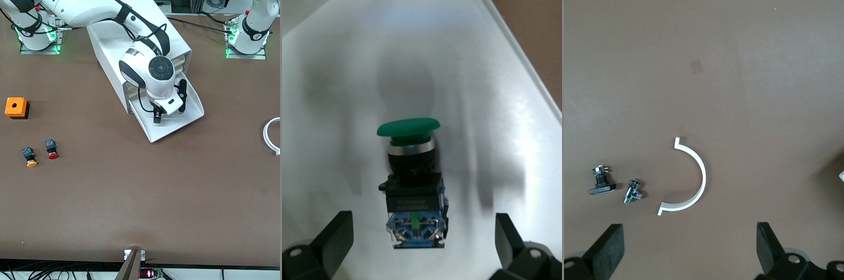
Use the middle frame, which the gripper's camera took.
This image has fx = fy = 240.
### What is the separation between the fingertips and the green-capped button at (412, 180)? Use mm. A rough figure will do. Return JSON.
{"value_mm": 34}

